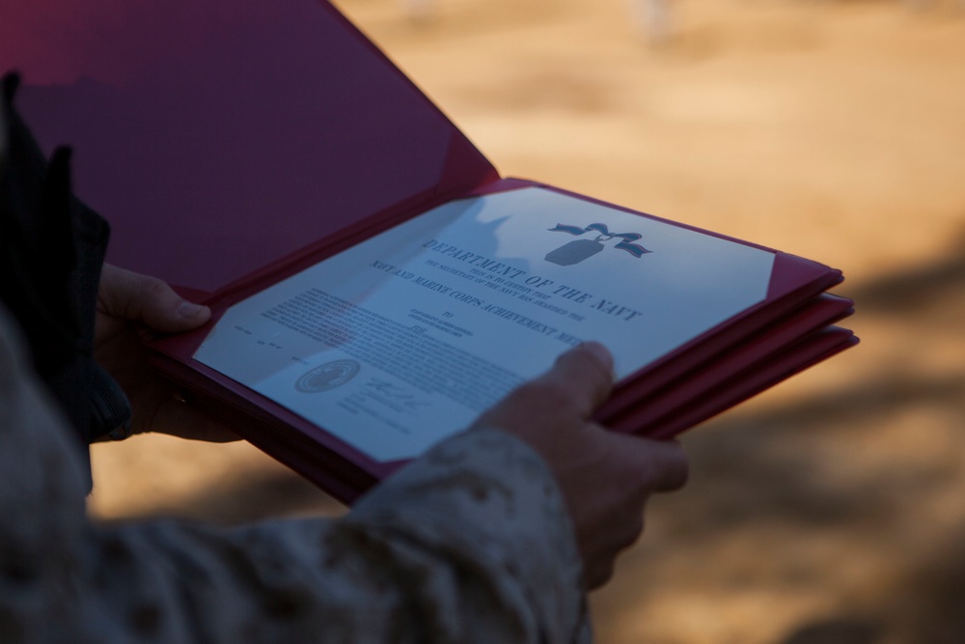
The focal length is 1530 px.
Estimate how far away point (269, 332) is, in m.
0.788
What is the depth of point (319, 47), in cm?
90.3
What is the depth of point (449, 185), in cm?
89.3
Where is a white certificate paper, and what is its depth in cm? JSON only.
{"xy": [474, 313], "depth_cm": 74.9}
